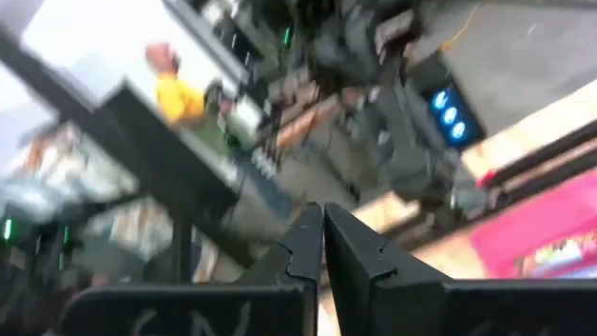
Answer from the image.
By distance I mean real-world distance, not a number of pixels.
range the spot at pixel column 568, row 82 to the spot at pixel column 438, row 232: 193 cm
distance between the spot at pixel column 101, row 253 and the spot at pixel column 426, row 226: 226 cm
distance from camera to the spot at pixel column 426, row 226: 58 cm
